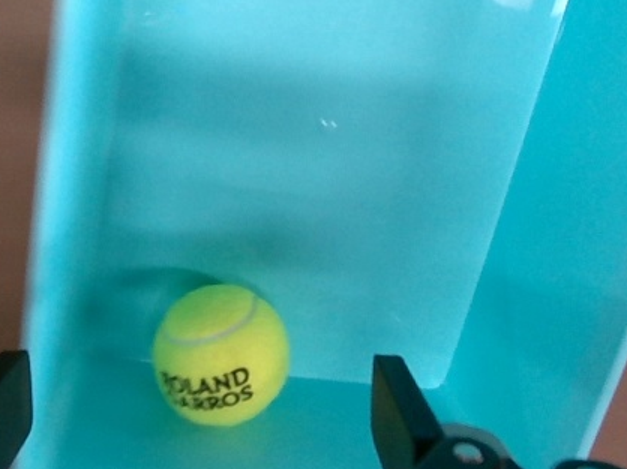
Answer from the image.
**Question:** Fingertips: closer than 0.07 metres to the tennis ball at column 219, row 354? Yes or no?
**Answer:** No

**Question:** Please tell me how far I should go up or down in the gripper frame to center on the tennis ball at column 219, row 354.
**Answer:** 0.042 metres down

